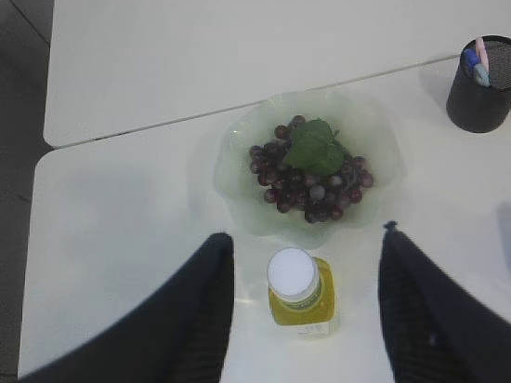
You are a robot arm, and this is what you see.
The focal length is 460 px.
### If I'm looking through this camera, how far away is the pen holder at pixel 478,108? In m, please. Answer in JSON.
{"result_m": 0.571}

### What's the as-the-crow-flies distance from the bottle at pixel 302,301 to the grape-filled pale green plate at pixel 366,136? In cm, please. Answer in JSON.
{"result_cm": 28.3}

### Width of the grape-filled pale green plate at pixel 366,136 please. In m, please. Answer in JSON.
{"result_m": 0.232}

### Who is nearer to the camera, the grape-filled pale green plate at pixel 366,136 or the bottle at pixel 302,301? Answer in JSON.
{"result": "bottle"}

